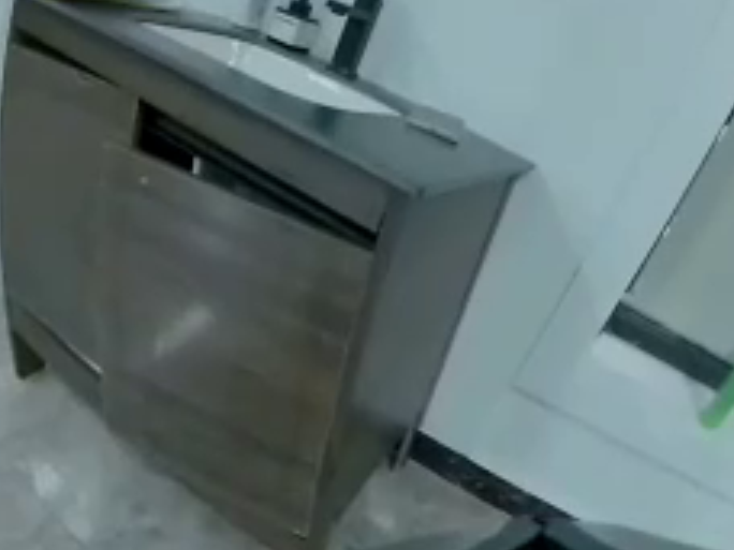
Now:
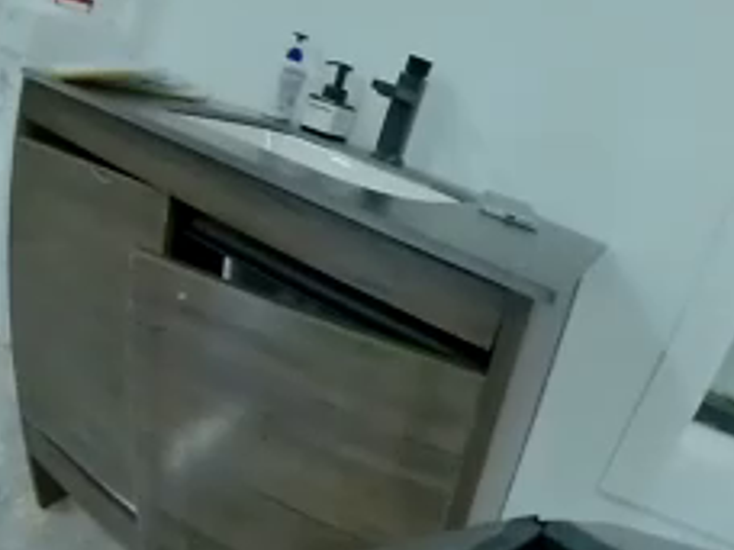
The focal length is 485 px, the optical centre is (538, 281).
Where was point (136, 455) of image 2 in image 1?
[101, 317]
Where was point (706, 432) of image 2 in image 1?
[615, 343]
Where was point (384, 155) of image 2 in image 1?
[340, 68]
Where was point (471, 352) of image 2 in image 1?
[367, 234]
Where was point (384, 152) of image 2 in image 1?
[340, 65]
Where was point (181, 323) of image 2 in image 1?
[144, 203]
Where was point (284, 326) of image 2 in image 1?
[226, 207]
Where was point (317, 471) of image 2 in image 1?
[248, 328]
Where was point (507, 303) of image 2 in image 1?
[392, 195]
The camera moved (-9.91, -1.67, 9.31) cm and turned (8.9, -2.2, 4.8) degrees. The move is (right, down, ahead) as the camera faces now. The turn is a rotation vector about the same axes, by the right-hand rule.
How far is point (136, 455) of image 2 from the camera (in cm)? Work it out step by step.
Same point in image 1: (101, 317)
Lens distortion: too large to triangulate
Depth by eye: about 44.5 cm
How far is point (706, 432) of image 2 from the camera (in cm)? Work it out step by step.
Same point in image 1: (615, 343)
Lens distortion: too large to triangulate
Depth by eye: about 100.6 cm
